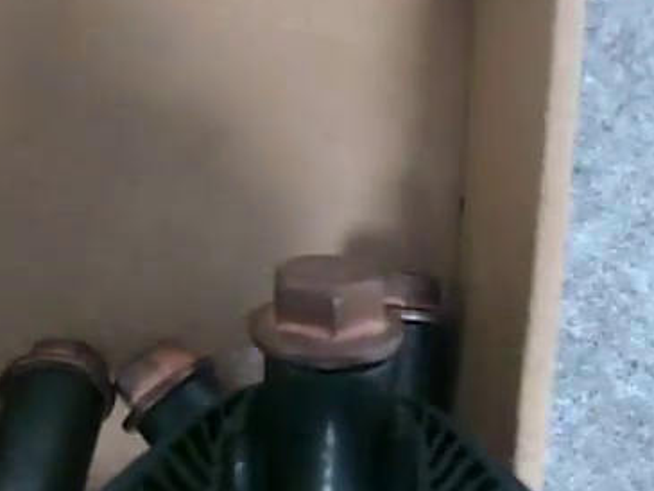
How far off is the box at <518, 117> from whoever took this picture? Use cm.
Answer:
about 14.7 centimetres
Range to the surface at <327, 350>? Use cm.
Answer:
about 10.7 centimetres
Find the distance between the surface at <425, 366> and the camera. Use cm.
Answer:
about 15.5 centimetres
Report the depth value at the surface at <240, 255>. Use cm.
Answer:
about 17.4 centimetres
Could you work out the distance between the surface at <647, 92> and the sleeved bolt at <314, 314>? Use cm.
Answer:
about 12.4 centimetres
